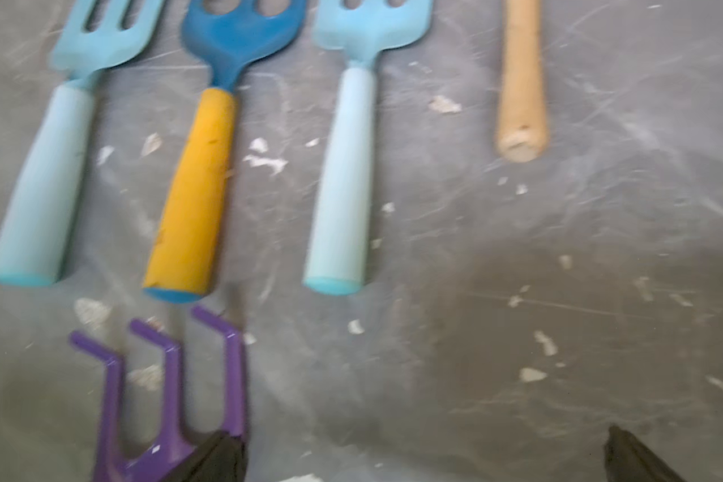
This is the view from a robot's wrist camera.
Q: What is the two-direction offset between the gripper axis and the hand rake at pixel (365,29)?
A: 0.026 metres left and 0.088 metres up
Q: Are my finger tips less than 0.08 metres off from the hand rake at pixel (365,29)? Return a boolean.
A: False
